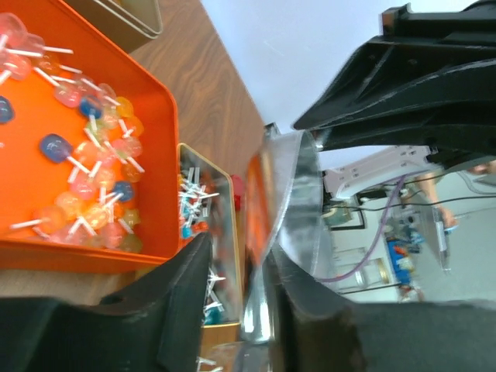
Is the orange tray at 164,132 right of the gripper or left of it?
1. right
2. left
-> 2
